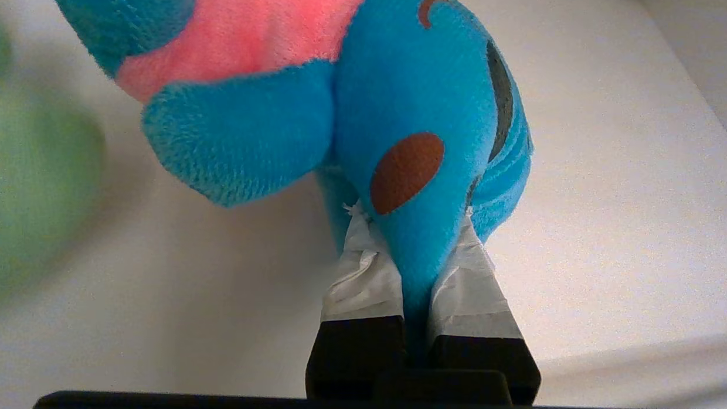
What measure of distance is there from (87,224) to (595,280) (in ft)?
1.000

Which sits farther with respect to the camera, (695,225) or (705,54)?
(705,54)

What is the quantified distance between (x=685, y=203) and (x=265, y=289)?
1.327 feet

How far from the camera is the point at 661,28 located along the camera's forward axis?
0.540 metres

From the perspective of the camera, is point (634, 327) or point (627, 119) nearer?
point (634, 327)

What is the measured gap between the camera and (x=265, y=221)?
195 mm

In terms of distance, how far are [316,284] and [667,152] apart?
1.357ft

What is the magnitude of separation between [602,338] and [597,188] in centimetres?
13.1

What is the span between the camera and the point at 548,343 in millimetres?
228

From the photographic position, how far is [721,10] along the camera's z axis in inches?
18.61

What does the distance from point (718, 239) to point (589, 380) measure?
0.243 m

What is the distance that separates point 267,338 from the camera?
17.2 cm

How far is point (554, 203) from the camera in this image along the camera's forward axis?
11.33 inches

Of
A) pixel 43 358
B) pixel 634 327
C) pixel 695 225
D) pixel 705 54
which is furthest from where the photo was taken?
pixel 705 54

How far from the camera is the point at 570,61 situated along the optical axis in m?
0.409

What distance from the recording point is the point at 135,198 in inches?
6.90

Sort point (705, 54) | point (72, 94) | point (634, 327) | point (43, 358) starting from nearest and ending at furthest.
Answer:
1. point (43, 358)
2. point (72, 94)
3. point (634, 327)
4. point (705, 54)

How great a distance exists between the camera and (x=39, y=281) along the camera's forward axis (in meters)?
0.149

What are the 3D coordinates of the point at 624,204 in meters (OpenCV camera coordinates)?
(0.223, 0.000, 0.323)

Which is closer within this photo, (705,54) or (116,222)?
(116,222)

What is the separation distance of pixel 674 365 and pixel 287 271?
0.281 meters

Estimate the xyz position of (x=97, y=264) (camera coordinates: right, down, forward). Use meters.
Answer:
(-0.110, 0.025, 0.158)

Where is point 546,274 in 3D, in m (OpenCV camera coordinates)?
(0.122, 0.047, 0.252)
